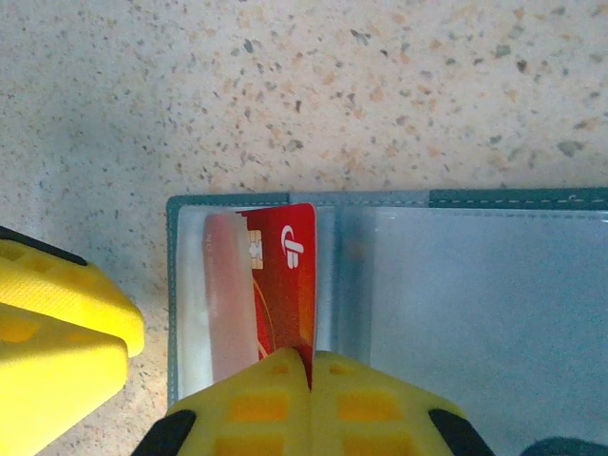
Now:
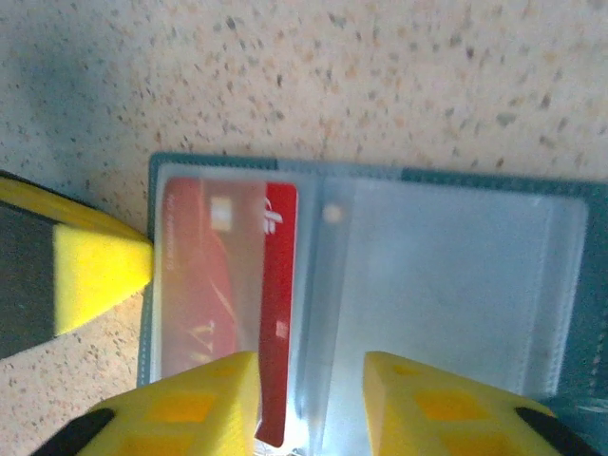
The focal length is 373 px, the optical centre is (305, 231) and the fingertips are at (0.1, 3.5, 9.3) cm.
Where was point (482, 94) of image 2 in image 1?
[538, 116]
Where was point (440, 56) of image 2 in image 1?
[483, 72]
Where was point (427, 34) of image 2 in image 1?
[466, 47]
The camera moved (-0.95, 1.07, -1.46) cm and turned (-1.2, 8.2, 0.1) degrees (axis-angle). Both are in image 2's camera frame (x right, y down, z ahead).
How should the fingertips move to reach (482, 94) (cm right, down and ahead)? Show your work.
In image 1: (538, 116)
Lens distortion: small
With the camera's turn undone = (538, 116) rotated by (1.2, -8.2, -0.1) degrees = (470, 116)
Shift in y = 116 - 94 = 22 px
Pixels from centre = 116 - 231 = -115 px
Depth = (focal length * move down - pixels from centre * move ahead) / shift = (373 * 1.07 - (-115) * (-1.46)) / 22 = (399.11 - 167.9) / 22 = 231.21 / 22 = 10.5 cm
Right of the camera = (x - centre x) * depth / focal length = (482 - 305) * 10.5 / 373 = 5.0 cm
Down from the camera = (y - centre y) * depth / focal length = (94 - 231) * 10.5 / 373 = -3.9 cm
Offset = (right, down, depth) - fingertips = (5.0, -3.9, 10.5) - (0.1, 3.5, 9.3) = (4.9, -7.4, 1.2) cm
Would the fingertips close on that exact spot? no
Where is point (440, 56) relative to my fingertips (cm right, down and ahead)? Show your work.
In image 1: (483, 72)
Lens distortion: small
With the camera's turn undone = (483, 72) rotated by (1.2, -8.2, -0.1) degrees = (422, 71)
Shift in x = 422 - 440 = -18 px
Pixels from centre = 422 - 305 = 117 px
Depth = (focal length * move right - pixels from centre * move ahead) / shift = (373 * (-0.95) - 117 * (-1.46)) / (-18) = (-354.35 - (-170.82)) / (-18) = -183.53 / (-18) = 10.2 cm
Right of the camera = (x - centre x) * depth / focal length = (440 - 305) * 10.2 / 373 = 3.7 cm
Down from the camera = (y - centre y) * depth / focal length = (56 - 231) * 10.2 / 373 = -4.8 cm
Offset = (right, down, depth) - fingertips = (3.7, -4.8, 10.2) - (0.1, 3.5, 9.3) = (3.6, -8.3, 0.9) cm
Would the fingertips close on that exact spot? no
